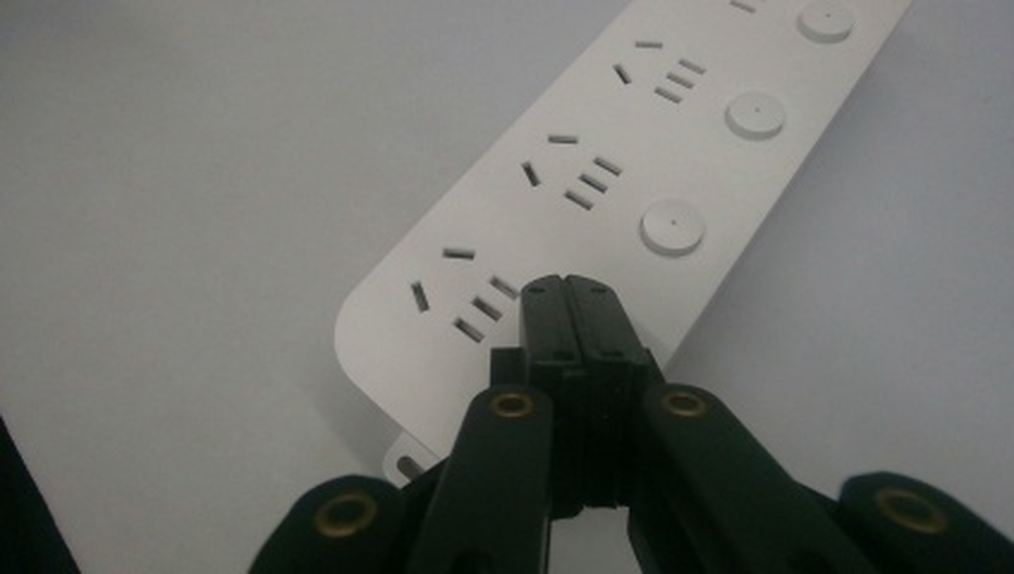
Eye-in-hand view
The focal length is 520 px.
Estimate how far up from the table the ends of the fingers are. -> 1.3 inches
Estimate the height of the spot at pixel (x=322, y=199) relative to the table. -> 0.0 inches
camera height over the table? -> 5.5 inches
